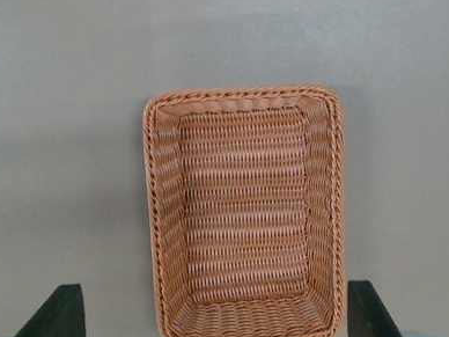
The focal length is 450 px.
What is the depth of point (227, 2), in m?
0.586
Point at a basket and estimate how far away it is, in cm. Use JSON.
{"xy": [244, 162], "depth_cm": 60.9}
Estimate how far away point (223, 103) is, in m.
0.577
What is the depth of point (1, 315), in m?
0.636
